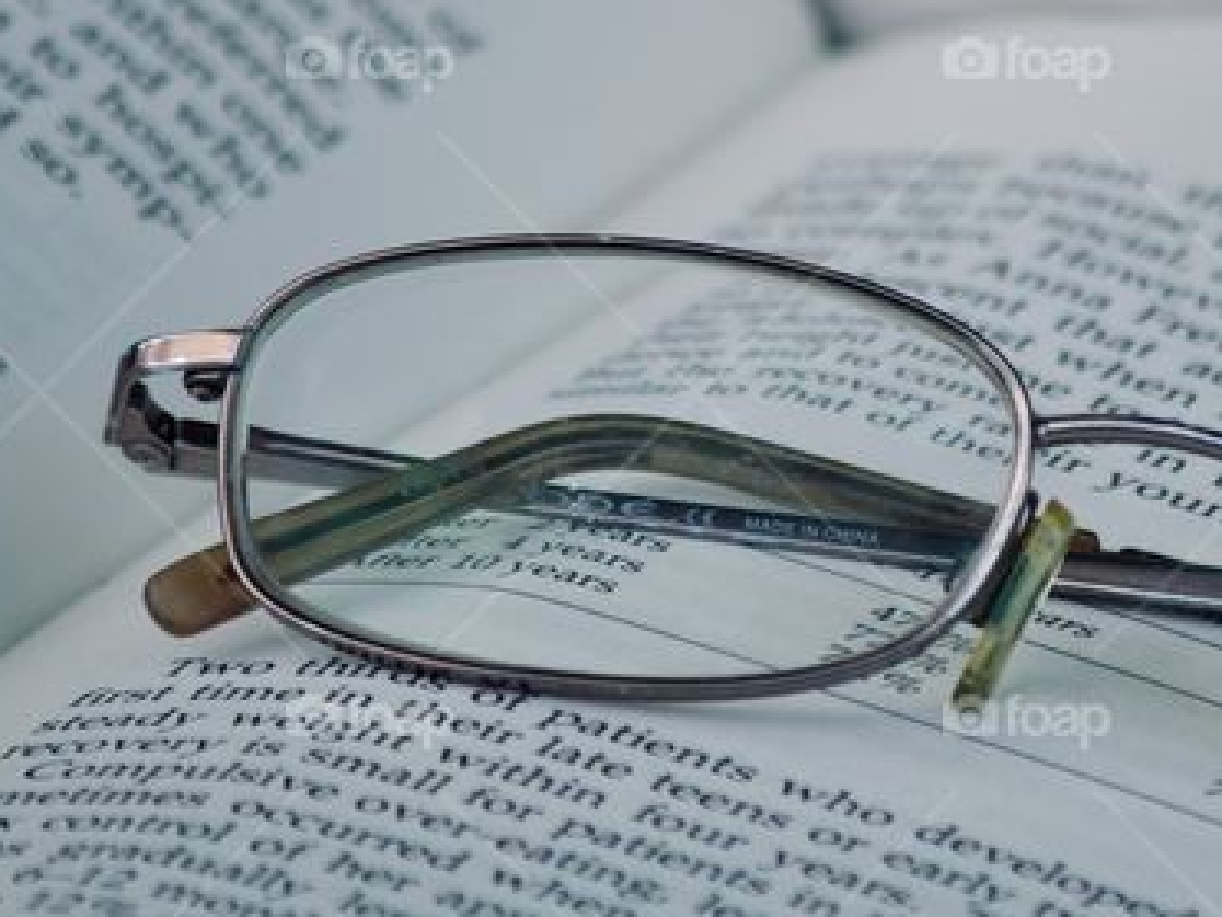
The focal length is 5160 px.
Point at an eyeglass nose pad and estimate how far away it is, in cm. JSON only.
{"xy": [1013, 606], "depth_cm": 31.0}
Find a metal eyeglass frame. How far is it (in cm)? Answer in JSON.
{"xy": [1161, 580], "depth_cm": 31.5}
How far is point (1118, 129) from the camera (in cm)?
36.4
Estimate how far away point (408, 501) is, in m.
0.324
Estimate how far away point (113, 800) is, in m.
0.297
